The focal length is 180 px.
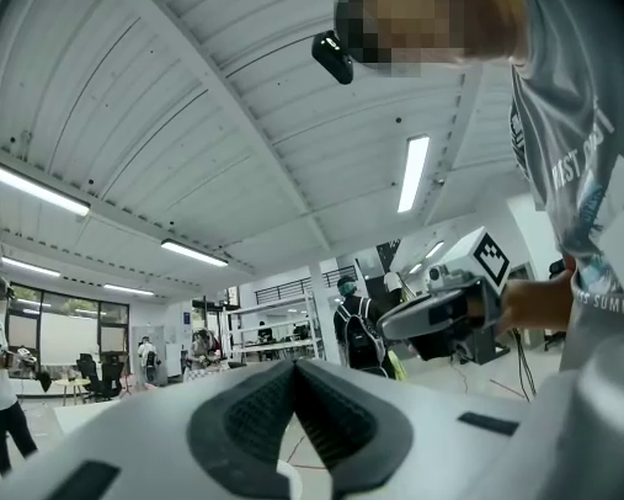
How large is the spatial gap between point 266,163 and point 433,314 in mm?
1513

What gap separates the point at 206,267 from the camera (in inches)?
126.16

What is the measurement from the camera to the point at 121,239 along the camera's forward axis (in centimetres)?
178.0

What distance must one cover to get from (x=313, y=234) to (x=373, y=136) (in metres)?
1.762

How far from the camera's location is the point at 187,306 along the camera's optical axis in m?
4.369

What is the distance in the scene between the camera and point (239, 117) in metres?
1.003

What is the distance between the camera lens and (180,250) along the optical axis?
1.910m

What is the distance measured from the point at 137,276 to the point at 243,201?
9.232ft

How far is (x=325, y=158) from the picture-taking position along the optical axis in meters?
1.713

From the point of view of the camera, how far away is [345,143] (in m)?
1.603

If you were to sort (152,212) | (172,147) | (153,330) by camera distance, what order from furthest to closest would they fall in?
(153,330)
(152,212)
(172,147)

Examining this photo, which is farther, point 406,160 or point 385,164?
point 385,164

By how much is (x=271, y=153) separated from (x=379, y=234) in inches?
102.97

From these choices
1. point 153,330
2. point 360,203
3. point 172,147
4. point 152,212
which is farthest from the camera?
point 153,330

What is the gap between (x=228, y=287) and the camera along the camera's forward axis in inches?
150.62

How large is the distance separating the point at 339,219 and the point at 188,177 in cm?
203.4

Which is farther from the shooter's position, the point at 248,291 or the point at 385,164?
the point at 248,291

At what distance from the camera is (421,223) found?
10.473 ft

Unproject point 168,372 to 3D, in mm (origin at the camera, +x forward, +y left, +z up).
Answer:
(3133, 3471, -2903)

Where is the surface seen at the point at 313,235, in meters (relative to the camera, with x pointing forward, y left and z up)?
(3.074, -0.022, 0.234)

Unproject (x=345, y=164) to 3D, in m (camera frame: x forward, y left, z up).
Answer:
(1.839, -0.342, 0.870)

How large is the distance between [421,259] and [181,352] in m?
6.446

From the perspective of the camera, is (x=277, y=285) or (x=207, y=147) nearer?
(x=207, y=147)
